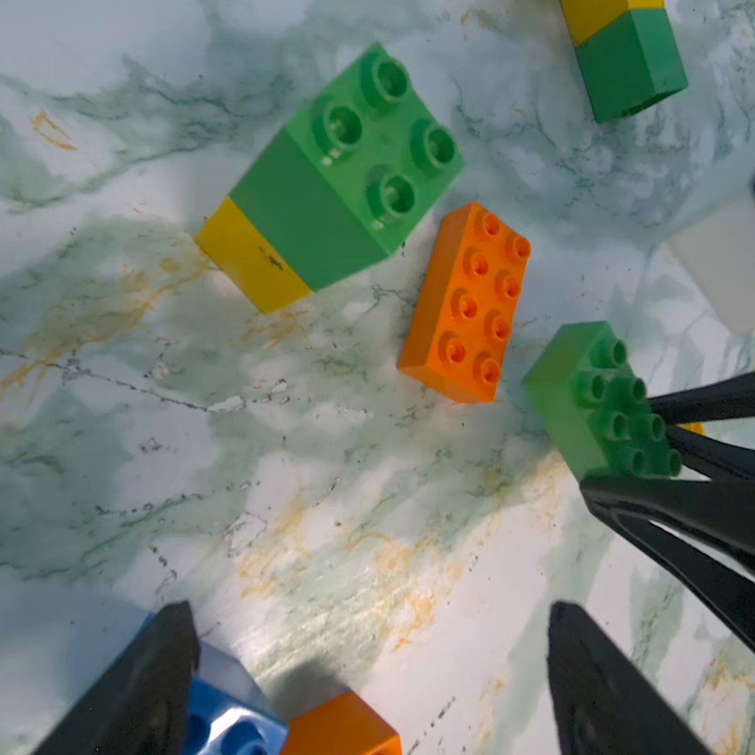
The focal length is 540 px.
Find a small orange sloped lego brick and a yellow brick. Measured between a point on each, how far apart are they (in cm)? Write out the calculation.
Small orange sloped lego brick: at (460, 327), depth ≈ 19.0 cm
Yellow brick: at (231, 240), depth ≈ 14.8 cm
Difference across the image ≈ 7.4 cm
Depth difference = 19.0 - 14.8 = 4.2 cm
Straight-line distance = sqrt(difference across the image^2 + depth difference^2) = sqrt(7.4^2 + 4.2^2) = 8.5 cm
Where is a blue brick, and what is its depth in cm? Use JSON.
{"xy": [236, 736], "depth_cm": 11.7}
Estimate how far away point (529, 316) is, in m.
0.235
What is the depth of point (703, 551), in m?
0.172
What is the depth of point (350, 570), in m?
0.178
